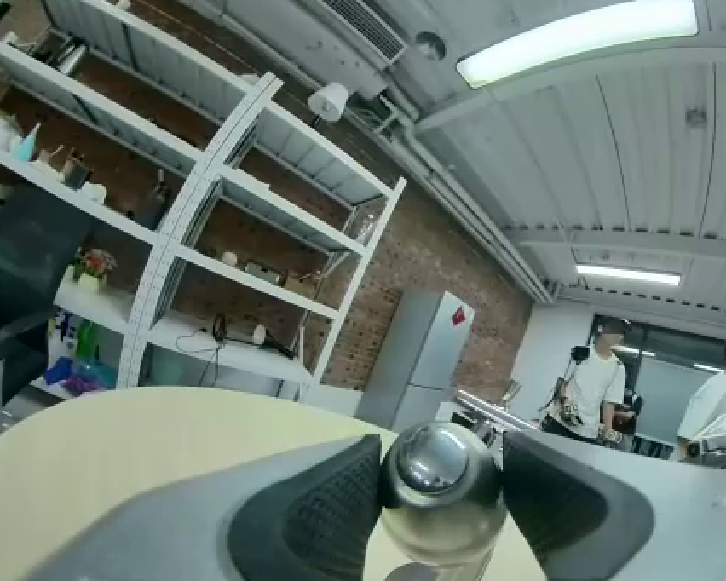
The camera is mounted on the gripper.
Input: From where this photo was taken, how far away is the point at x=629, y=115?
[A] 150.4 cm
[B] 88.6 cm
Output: B
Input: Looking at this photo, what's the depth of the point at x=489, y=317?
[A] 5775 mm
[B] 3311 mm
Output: B
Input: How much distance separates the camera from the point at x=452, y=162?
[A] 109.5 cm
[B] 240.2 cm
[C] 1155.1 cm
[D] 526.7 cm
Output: B
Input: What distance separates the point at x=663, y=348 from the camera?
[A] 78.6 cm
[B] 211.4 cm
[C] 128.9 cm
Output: B
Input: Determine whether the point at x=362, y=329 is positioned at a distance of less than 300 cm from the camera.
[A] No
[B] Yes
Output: B
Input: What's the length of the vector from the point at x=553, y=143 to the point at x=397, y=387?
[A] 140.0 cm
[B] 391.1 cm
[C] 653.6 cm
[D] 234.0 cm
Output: D
